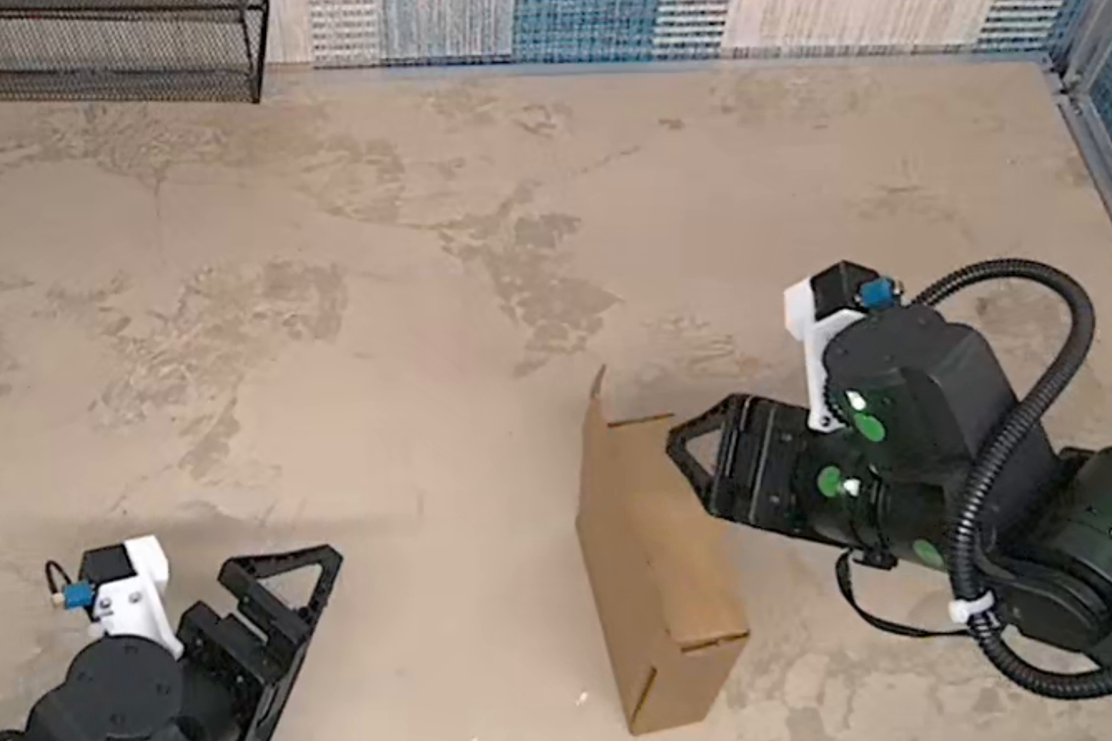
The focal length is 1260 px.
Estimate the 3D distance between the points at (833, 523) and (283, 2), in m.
0.761
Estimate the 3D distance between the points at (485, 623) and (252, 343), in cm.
30.4
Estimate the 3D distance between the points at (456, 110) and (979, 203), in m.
0.485
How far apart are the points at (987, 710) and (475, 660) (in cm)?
34.8
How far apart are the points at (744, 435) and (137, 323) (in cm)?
57.2
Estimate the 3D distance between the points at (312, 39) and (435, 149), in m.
0.177
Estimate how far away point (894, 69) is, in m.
1.270
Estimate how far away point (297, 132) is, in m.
1.207
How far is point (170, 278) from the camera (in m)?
1.082
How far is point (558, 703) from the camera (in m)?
0.859
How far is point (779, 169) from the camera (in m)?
1.169
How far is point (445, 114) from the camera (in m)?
1.212
